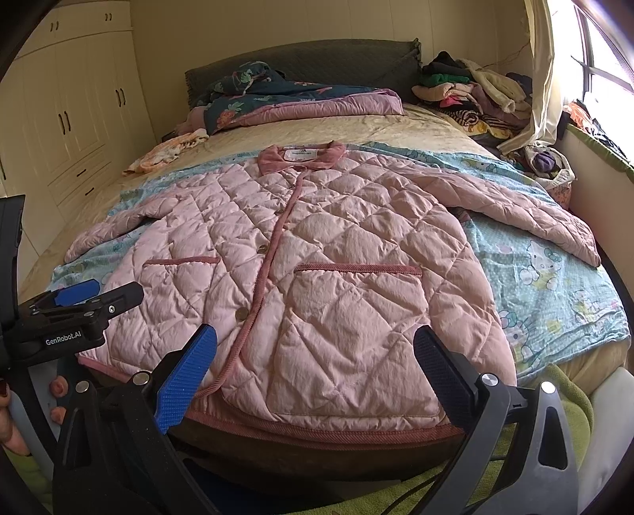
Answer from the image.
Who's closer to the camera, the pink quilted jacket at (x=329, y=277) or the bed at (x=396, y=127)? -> That would be the pink quilted jacket.
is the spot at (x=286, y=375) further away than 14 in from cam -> nope
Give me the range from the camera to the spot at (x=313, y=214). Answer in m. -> 0.360 m, roughly.
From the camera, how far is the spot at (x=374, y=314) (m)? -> About 0.218 m.
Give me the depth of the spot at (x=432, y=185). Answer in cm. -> Roughly 38.4 cm.
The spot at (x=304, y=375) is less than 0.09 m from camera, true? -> nope
